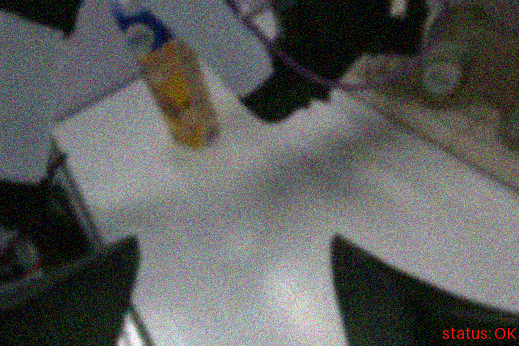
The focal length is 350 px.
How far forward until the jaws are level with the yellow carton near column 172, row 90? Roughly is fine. around 35 centimeters
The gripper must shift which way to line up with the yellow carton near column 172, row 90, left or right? left
